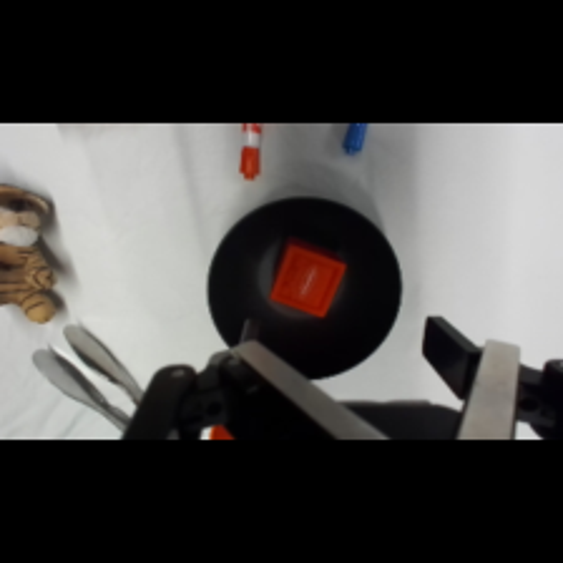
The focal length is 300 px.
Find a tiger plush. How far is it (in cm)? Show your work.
Pixel: (26, 277)
Opposite edges: (27, 192), (27, 315)
Size in the image = 315 - 192 = 123 px
Real size ≈ 12.8 cm
Distance = focal length * real size / size in the image = 300 * 12.8 / 123 = 31.2 cm
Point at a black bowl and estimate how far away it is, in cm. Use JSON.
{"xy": [365, 310], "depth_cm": 31.5}
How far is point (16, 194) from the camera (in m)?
0.29
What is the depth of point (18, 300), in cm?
32.4
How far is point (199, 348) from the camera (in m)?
0.36
